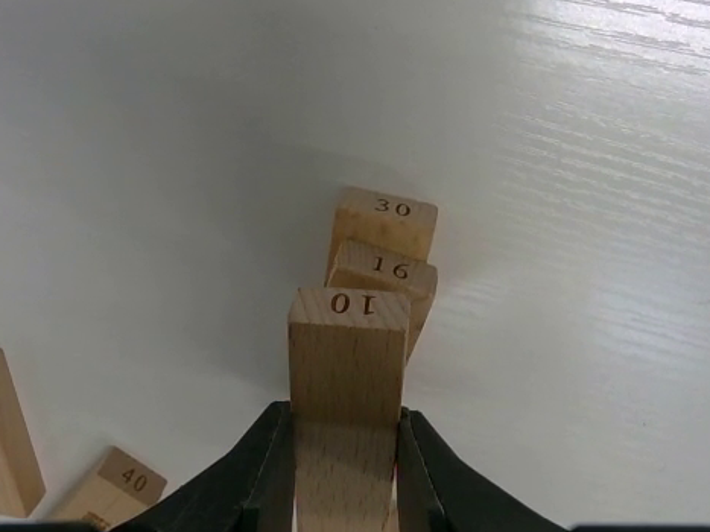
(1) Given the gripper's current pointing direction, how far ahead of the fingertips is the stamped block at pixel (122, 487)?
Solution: 19 mm
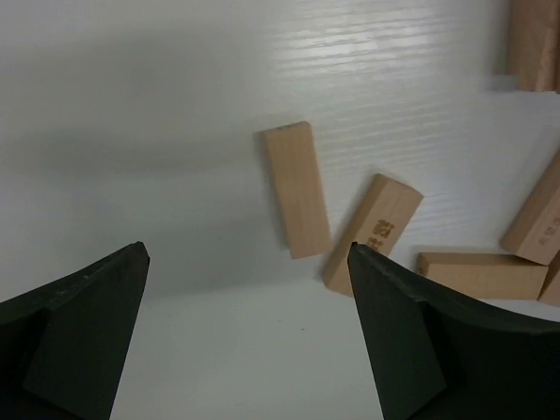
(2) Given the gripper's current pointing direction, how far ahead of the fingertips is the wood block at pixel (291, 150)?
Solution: 66 mm
